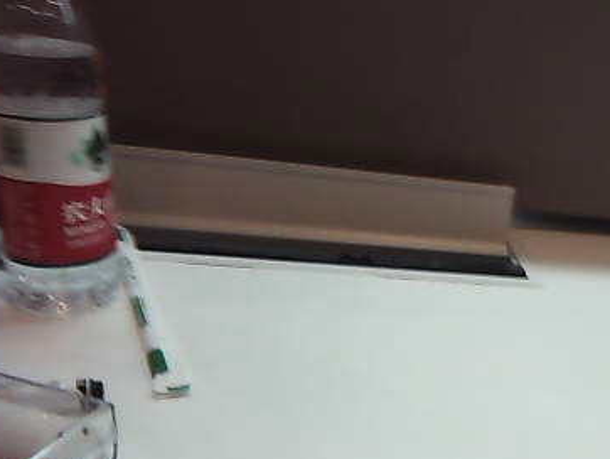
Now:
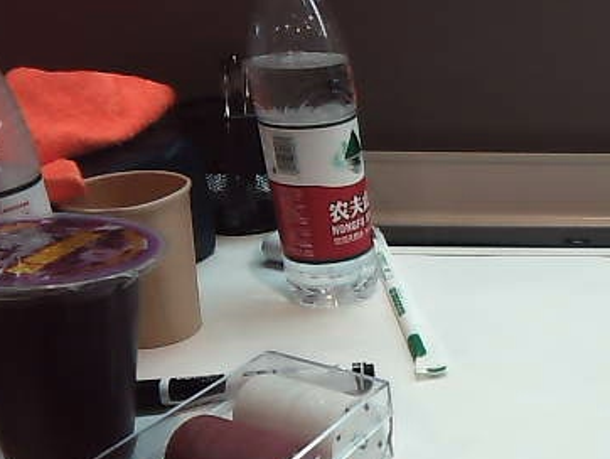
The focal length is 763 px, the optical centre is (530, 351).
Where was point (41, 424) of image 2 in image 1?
out of view
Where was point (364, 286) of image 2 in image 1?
[103, 292]
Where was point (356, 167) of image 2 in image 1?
[98, 167]
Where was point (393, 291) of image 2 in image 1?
[136, 300]
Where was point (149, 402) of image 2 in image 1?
out of view
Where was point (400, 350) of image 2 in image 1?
[137, 365]
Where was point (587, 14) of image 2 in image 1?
[367, 34]
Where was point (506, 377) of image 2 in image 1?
[257, 398]
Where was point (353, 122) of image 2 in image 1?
[96, 119]
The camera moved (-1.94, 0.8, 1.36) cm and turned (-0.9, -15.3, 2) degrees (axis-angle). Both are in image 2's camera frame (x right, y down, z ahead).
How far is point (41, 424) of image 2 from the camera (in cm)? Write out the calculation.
Same point in image 1: out of view, so can't triangulate
Estimated depth ≈ 32.0 cm
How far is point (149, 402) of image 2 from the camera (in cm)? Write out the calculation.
Same point in image 1: out of view, so can't triangulate
Estimated depth ≈ 41.0 cm
